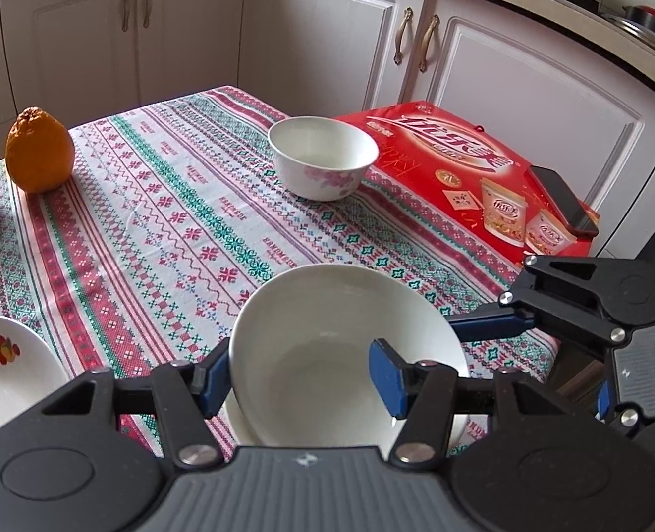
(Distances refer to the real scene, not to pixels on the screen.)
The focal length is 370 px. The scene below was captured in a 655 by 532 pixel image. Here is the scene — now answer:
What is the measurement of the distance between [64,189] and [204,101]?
0.259 metres

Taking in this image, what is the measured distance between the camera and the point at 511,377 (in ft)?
0.300

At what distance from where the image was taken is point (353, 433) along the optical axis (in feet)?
0.504

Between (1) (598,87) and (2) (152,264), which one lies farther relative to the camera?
(1) (598,87)

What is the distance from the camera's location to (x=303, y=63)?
94.3cm

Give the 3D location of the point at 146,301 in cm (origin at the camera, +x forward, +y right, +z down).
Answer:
(25.0, -13.4, 2.7)

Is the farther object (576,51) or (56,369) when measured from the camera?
(576,51)

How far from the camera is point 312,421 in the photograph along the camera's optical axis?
0.153 meters

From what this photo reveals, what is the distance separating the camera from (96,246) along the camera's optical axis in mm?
273

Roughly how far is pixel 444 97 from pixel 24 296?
2.739ft

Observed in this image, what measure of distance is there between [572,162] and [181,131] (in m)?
0.717

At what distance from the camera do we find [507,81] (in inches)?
24.65

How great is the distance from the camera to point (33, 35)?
21.42 inches

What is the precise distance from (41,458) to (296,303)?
0.130 metres

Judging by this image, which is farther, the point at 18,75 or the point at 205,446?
the point at 18,75

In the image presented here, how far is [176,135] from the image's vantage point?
16.34 inches

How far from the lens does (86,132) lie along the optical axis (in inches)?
15.47

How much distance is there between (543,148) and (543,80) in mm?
144

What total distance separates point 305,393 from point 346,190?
22.6cm

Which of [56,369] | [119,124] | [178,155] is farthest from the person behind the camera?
[119,124]

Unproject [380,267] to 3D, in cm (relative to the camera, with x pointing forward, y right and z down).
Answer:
(31.8, 4.6, 0.1)

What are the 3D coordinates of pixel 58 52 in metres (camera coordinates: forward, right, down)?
(0.630, -0.674, -0.543)

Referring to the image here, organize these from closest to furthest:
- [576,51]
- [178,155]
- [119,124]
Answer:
[178,155] < [119,124] < [576,51]
